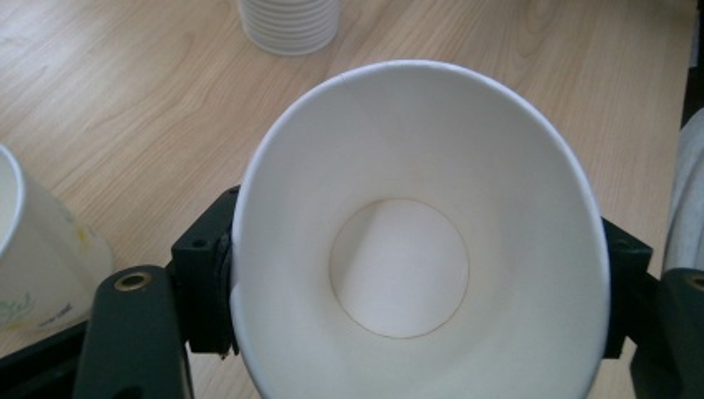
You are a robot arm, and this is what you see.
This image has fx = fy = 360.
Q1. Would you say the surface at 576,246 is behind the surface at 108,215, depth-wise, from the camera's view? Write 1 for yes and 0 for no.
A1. 0

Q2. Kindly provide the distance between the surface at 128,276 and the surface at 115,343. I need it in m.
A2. 0.017

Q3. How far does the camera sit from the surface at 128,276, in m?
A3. 0.066

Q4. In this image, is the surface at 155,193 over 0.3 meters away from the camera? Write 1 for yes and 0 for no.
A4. 0

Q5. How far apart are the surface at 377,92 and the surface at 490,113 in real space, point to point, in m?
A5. 0.026

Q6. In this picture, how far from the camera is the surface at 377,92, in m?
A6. 0.082

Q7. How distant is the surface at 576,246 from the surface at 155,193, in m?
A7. 0.211

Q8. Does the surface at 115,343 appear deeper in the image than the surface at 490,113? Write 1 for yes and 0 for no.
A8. 0

